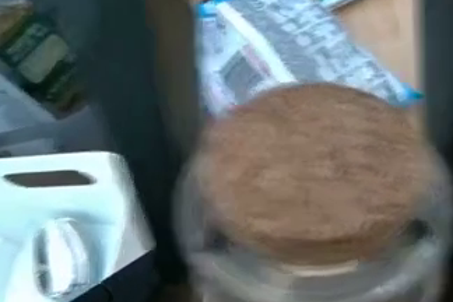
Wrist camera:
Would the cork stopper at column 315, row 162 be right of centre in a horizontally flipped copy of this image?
No.
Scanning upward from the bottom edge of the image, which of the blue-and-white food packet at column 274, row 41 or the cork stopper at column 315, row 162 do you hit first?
The cork stopper.
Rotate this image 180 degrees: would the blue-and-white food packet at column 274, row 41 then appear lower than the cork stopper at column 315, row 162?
Yes.
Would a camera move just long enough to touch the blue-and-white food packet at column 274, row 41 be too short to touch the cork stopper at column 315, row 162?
No.
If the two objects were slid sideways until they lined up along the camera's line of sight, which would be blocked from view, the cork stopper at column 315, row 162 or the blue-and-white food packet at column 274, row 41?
The blue-and-white food packet.
